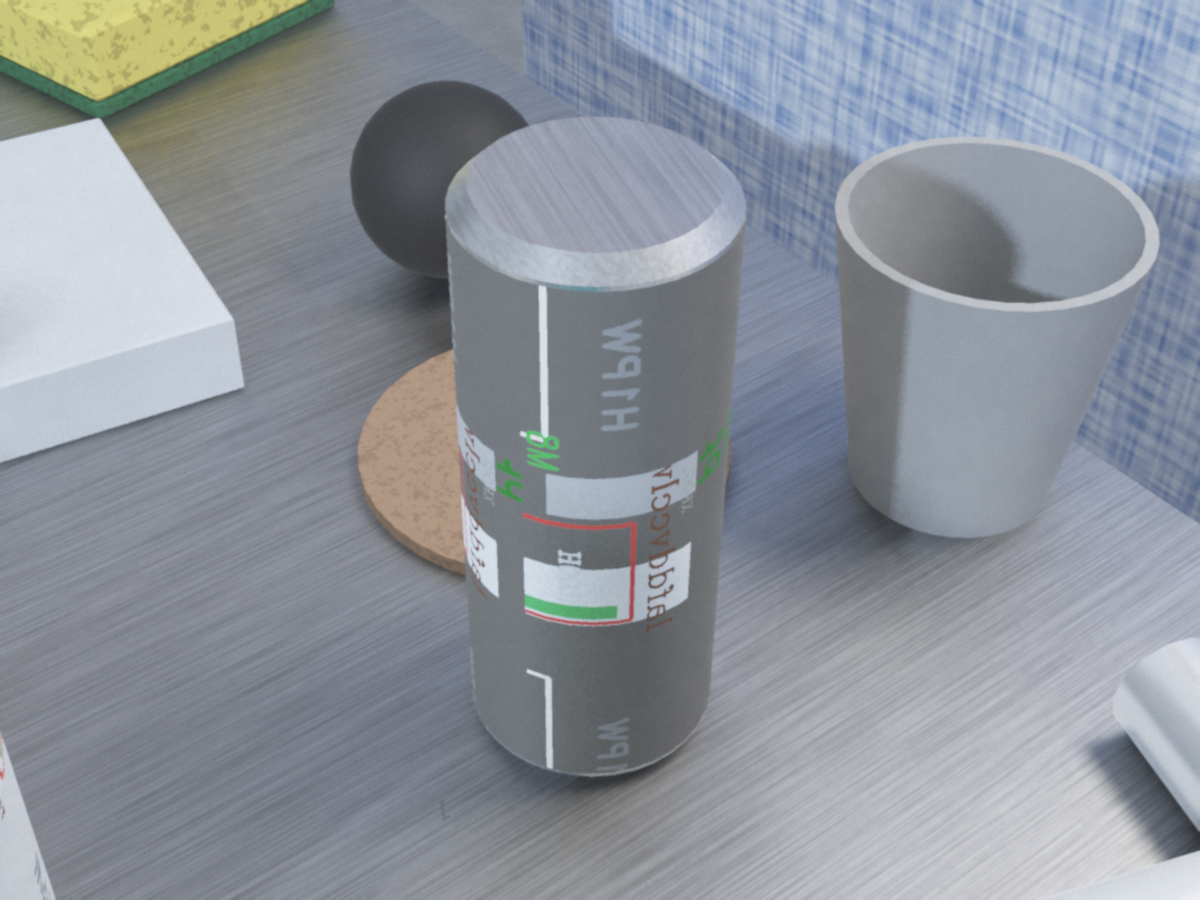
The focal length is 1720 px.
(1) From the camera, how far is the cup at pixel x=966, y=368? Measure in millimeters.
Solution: 385 millimeters
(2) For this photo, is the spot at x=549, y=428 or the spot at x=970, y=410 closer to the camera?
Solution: the spot at x=549, y=428
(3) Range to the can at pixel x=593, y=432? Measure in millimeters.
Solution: 304 millimeters
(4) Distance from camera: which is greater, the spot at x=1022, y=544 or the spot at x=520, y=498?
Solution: the spot at x=1022, y=544
